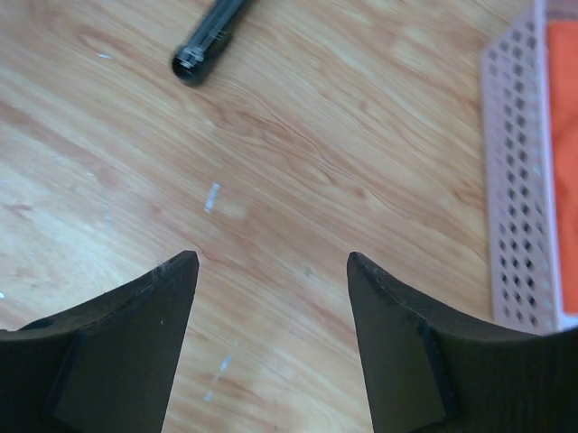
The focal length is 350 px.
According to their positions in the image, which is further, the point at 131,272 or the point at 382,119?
the point at 382,119

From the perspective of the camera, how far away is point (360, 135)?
13.05 inches

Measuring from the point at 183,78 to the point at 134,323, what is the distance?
25.1cm

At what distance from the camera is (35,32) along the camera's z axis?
0.302m

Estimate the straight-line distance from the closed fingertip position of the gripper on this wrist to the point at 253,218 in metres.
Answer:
0.166

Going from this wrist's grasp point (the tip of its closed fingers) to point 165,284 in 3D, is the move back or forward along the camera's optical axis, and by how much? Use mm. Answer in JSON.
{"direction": "back", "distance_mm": 39}

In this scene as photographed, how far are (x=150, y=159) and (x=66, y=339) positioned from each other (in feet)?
0.874

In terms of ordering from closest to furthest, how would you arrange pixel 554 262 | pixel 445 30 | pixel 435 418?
1. pixel 435 418
2. pixel 554 262
3. pixel 445 30

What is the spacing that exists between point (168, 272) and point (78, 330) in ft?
0.156

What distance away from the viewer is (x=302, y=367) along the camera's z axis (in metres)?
0.308

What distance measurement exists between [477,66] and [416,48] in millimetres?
66

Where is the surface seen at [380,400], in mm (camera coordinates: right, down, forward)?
(27, 53, 100)

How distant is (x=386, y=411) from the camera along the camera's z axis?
0.095m

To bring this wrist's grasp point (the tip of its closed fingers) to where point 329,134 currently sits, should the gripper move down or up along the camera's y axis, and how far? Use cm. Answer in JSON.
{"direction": "up", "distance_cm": 9.3}

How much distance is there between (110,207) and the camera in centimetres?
29.8

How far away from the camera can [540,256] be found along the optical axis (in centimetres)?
26.9

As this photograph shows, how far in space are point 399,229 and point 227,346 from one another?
0.188m

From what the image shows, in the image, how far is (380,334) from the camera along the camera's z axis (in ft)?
0.327

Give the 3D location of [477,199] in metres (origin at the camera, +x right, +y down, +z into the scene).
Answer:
(0.187, -0.014, 0.341)

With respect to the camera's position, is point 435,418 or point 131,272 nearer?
point 435,418

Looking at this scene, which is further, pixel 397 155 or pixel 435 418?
pixel 397 155

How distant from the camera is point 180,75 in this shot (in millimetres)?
289

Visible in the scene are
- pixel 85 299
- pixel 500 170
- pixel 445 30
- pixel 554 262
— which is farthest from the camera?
pixel 445 30

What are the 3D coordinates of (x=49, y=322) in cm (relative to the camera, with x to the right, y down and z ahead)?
(-5.2, 2.4, 7.6)

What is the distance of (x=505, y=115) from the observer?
31.0 centimetres

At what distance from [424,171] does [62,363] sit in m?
0.333

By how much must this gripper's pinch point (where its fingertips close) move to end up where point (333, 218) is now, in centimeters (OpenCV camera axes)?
(5.0, -1.5, 17.3)
